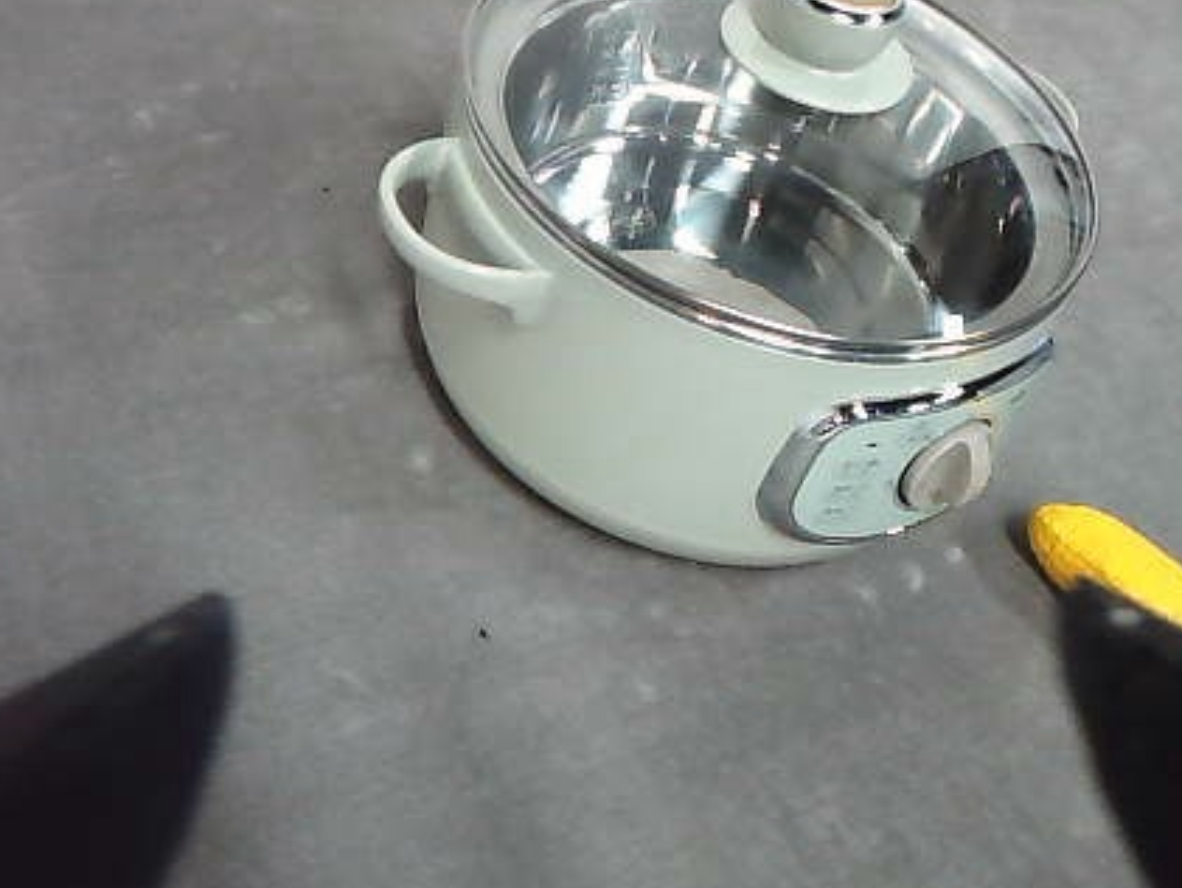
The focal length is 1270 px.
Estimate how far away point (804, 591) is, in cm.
49.4
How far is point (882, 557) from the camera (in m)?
0.514
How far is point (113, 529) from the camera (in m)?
0.440
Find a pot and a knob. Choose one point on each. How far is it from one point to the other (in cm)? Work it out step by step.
Pot: at (751, 243), depth ~ 57.6 cm
Knob: at (950, 473), depth ~ 42.9 cm
Offset in the image plane ~ 10.8 cm
Depth offset = 57.6 - 42.9 = 14.7 cm
Distance = sqrt(offset in the image plane**2 + depth offset**2) = sqrt(10.8**2 + 14.7**2) = 18.2 cm
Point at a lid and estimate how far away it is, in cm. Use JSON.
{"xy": [939, 200], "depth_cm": 54.1}
